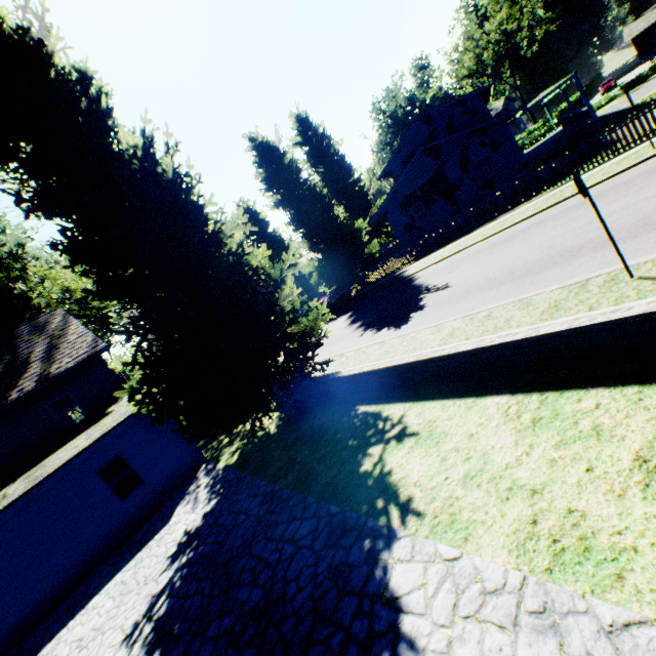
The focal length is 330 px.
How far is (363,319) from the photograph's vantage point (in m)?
18.7

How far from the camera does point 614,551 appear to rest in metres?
3.04

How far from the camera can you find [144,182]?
8.51 meters

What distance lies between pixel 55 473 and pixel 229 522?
25.4 feet

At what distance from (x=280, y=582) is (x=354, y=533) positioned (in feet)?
4.78

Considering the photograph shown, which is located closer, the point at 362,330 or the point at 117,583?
the point at 117,583

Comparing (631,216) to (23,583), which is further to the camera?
(23,583)

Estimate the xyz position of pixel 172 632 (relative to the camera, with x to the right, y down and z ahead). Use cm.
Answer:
(-278, 546, 587)

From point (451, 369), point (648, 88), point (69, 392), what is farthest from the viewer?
point (648, 88)

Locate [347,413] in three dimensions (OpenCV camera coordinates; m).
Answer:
(0.56, 2.40, 9.20)

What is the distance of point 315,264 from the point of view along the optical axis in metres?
29.7

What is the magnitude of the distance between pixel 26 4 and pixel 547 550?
1699cm

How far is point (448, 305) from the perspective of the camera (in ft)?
38.4

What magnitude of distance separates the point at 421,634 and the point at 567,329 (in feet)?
14.6

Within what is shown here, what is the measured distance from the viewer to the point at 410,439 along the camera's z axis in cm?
641

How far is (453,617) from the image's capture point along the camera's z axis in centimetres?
338

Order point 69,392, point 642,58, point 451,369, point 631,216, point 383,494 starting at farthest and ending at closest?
point 642,58, point 69,392, point 631,216, point 451,369, point 383,494

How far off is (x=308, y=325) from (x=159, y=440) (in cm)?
813

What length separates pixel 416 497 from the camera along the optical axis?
16.6 ft

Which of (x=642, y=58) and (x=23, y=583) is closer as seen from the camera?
(x=23, y=583)

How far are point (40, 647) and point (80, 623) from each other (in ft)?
5.01

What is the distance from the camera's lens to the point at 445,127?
104ft

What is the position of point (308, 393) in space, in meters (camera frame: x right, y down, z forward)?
(-0.72, 2.35, 11.84)
